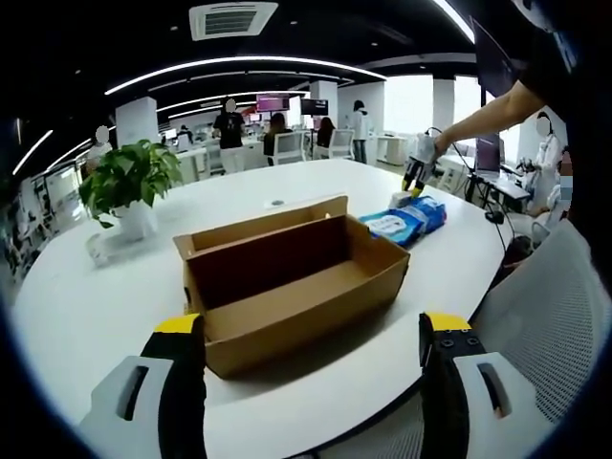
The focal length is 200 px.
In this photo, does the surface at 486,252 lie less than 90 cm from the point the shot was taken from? yep
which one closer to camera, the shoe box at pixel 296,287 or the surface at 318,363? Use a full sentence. Between the shoe box at pixel 296,287 and the surface at 318,363, the one closer to the camera is the surface at 318,363.
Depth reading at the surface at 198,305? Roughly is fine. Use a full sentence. From the lens, the surface at 198,305 is about 23 cm away.
